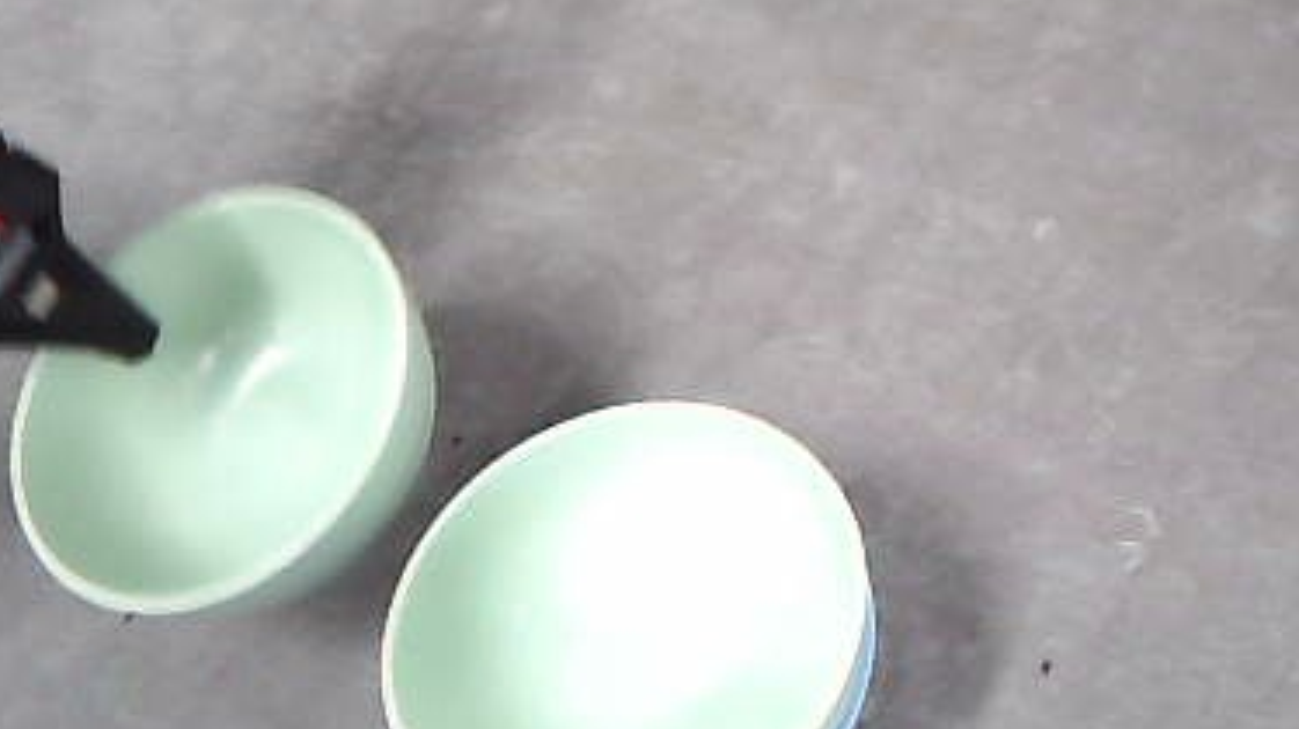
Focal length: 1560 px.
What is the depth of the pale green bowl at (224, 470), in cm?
49.3
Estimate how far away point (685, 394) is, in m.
0.537
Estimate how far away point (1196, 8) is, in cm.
58.5
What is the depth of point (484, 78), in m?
0.632
